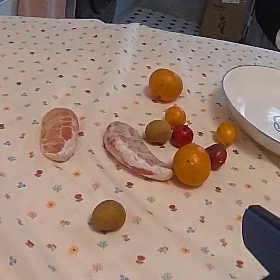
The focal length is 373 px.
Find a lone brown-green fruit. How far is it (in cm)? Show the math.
Position in the image: (108, 215)
Edges: (92, 212), (125, 220)
Size in the image = sqrt((125 - 92)^2 + (220 - 212)^2) = 34 px
True size: about 2.8 cm
Depth = focal length * true size / size in the image = 373 * 2.8 / 34 = 30.7 cm
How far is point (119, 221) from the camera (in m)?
0.30
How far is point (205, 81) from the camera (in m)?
0.54
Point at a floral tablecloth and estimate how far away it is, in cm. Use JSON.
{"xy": [46, 87], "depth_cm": 46.0}
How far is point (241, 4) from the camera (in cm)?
248.9
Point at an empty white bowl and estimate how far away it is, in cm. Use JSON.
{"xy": [255, 87], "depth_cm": 51.3}
